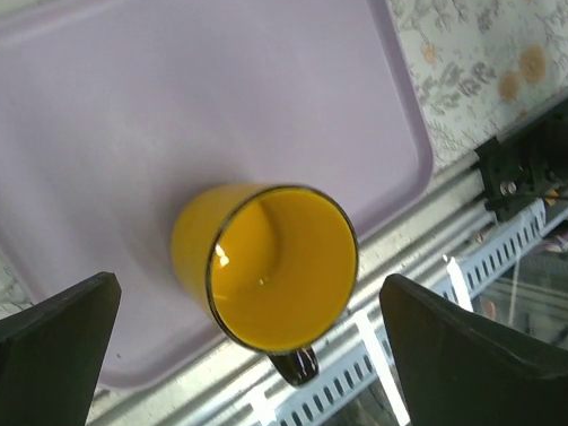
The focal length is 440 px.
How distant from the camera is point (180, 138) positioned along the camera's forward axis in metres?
0.276

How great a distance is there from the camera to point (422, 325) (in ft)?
0.377

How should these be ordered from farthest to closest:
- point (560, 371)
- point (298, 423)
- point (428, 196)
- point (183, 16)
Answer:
point (428, 196) → point (298, 423) → point (183, 16) → point (560, 371)

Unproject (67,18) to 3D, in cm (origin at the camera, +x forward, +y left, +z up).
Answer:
(23.9, 12.1, 10.8)

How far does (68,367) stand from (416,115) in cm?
32.2

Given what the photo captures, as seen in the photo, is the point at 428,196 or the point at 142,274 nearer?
the point at 142,274

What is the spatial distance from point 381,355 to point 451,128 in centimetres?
20.6

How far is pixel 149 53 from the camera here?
0.263 meters

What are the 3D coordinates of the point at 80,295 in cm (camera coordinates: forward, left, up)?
(11.5, 5.5, -2.2)

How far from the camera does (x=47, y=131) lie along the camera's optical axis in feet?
0.785

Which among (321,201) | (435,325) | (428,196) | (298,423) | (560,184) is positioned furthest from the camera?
(560,184)

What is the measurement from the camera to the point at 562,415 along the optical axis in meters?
0.064

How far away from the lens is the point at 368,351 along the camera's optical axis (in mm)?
370

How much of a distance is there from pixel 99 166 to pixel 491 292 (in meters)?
0.382

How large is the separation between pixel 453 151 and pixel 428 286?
4.76 inches

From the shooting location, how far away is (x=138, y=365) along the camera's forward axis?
276 millimetres

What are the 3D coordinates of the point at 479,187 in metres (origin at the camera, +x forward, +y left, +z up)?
(0.419, -0.181, 0.024)

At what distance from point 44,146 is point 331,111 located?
7.66 inches

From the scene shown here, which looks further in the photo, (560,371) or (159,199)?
(159,199)

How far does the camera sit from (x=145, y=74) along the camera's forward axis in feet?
0.861

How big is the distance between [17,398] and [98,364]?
4.6cm

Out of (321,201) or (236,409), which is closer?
(321,201)

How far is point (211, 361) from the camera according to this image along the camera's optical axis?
30.3 centimetres
